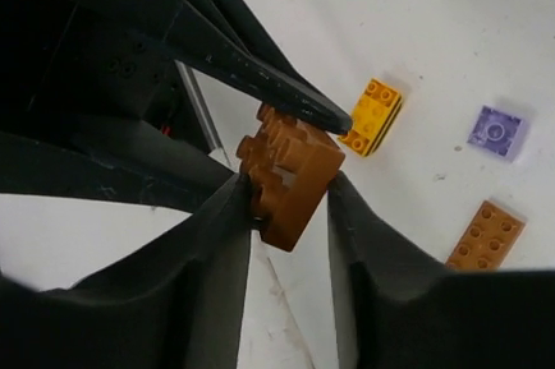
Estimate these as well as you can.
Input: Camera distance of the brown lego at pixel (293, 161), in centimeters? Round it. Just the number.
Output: 14
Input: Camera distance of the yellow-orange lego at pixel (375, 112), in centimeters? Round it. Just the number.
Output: 43
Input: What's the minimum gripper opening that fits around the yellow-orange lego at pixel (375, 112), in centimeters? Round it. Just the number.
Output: 3
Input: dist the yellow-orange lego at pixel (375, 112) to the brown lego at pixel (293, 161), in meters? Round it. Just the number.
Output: 0.29
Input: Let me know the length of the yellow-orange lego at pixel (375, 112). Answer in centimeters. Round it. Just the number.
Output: 6
